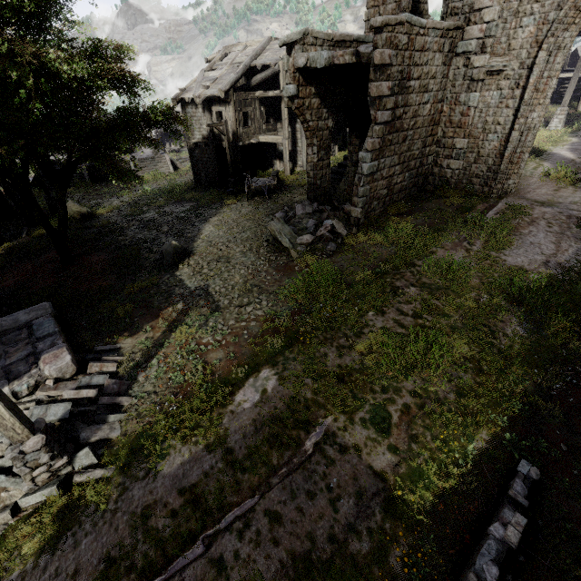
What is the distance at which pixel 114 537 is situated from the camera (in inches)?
186

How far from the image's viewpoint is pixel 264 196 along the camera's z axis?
59.1 feet

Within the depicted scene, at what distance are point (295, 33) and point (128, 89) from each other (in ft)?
21.7

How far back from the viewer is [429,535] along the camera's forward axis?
14.3 ft

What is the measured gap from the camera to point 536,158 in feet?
50.3

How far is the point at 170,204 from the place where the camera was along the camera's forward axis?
65.4 feet

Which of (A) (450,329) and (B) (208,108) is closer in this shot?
(A) (450,329)

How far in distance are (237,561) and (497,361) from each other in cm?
626

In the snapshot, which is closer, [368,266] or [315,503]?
[315,503]

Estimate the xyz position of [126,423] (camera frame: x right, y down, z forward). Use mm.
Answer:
(-3649, 2961, 6469)

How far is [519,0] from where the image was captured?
396 inches

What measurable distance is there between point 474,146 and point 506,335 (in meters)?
9.69

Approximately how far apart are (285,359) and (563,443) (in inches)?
215

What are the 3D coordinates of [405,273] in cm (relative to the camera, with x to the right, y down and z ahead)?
(367, -54, 928)

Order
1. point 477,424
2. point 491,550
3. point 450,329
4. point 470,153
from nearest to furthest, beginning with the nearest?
point 491,550 < point 477,424 < point 450,329 < point 470,153

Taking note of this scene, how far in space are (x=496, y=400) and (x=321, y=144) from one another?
470 inches

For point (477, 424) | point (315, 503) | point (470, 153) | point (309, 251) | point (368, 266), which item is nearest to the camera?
point (315, 503)

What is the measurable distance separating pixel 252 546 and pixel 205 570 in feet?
2.39

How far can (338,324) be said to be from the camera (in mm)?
7961

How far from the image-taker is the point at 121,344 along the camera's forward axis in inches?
336

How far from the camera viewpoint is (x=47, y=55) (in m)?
7.69

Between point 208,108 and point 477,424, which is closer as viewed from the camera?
point 477,424

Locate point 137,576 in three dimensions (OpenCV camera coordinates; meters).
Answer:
(-2.28, 4.25, 4.32)
